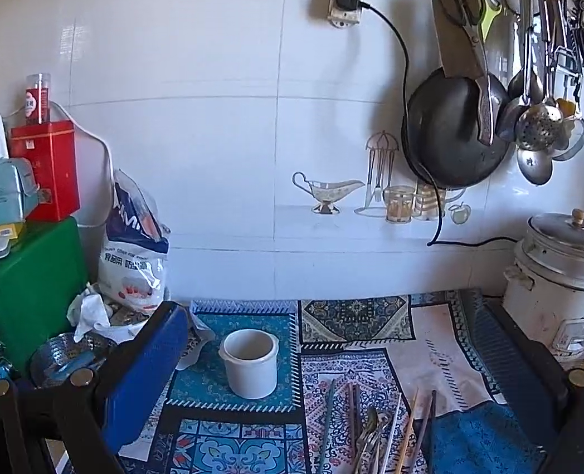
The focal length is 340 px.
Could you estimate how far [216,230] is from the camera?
0.663 meters

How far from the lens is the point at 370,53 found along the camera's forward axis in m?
0.536

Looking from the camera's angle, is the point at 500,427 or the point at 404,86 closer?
the point at 500,427

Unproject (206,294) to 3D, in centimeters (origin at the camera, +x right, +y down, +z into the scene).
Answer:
(-18.5, 12.4, 71.7)

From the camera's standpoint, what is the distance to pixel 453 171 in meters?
0.554

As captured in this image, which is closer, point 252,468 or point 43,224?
point 252,468

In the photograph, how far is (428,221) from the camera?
2.167 feet

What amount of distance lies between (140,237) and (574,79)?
0.875 meters

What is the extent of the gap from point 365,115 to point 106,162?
514 millimetres

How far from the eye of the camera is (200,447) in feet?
1.402

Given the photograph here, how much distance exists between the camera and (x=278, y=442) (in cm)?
44.8

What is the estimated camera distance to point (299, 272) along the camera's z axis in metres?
0.699

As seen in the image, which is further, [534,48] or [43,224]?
[43,224]

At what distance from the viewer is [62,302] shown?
53.6 cm

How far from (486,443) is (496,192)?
1.666 ft

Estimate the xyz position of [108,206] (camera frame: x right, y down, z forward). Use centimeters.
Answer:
(-38.2, -5.5, 63.7)

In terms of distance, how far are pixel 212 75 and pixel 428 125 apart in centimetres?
38.9

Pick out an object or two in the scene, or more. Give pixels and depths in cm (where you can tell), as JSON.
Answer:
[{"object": "utensils", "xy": [370, 439], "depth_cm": 44.1}, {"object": "rice cooker", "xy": [565, 281], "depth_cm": 46.7}, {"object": "green box", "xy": [27, 278]}, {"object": "black pan", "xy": [453, 133], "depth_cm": 51.4}, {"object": "white cup", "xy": [250, 362], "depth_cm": 49.2}, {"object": "patterned cloth", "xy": [230, 467], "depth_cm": 39.9}]
